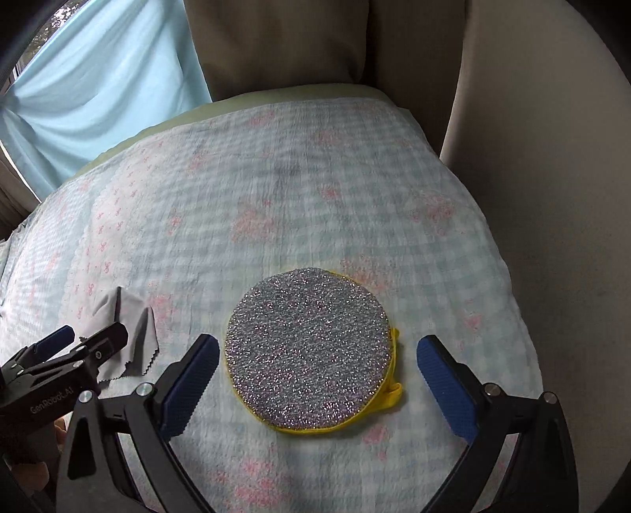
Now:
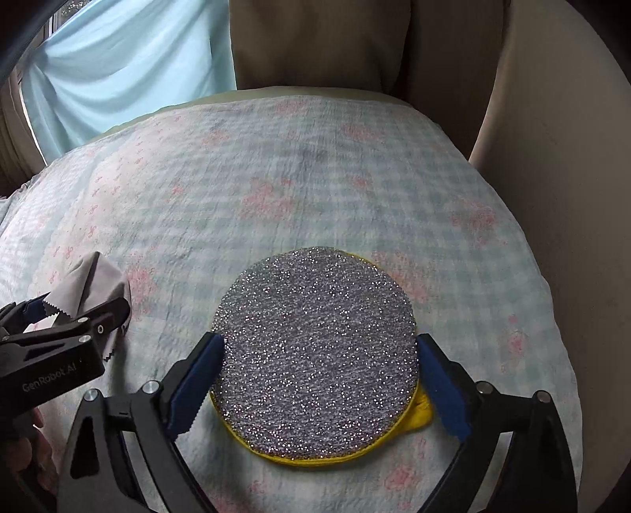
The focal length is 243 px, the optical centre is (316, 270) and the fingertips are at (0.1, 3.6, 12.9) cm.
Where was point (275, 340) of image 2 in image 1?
[279, 344]
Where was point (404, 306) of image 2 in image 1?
[375, 312]
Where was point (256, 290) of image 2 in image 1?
[262, 305]
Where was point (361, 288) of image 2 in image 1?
[341, 302]
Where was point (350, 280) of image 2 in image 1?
[332, 296]
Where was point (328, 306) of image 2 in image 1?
[316, 317]
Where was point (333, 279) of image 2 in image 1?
[319, 296]
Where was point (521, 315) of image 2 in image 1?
[478, 299]
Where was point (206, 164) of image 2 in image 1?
[196, 192]
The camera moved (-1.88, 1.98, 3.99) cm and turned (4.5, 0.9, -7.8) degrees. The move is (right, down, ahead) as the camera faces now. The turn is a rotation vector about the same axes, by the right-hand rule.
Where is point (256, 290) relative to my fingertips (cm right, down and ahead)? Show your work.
Same point in image 1: (262, 305)
Lens distortion: small
With the camera's turn undone = (262, 305) rotated by (-4.5, -0.9, 7.8) degrees = (252, 317)
Disparity in y = 317 − 290 = 27 px
Pixels from centre = 317 − 270 = 47 px
Depth = (focal length × move down − pixels from centre × move ahead) / disparity = (243 × 1.98 − 47 × 3.99) / 27 = (481.14 − 187.53) / 27 = 293.61 / 27 = 10.9 cm
Right of the camera = (x − centre x) × depth / focal length = (256 − 316) × 10.9 / 243 = -2.7 cm
Down from the camera = (y − centre y) × depth / focal length = (290 − 270) × 10.9 / 243 = 0.9 cm
From the fingertips = (right, down, depth) − fingertips = (-2.7, 0.9, 10.9) − (0.1, 3.6, 12.9) = (-2.8, -2.7, -2.0) cm
Between the fingers? no
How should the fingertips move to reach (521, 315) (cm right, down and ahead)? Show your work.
Same point in image 1: (478, 299)
Lens distortion: too large to triangulate
Depth by eye ≈ 11.5 cm
Right of the camera ≈ 13.6 cm
Down from the camera ≈ 3.0 cm
From the fingertips = (right, down, depth) − fingertips = (13.6, 3.0, 11.5) − (0.1, 3.6, 12.9) = (13.5, -0.6, -1.4) cm
Between the fingers? no
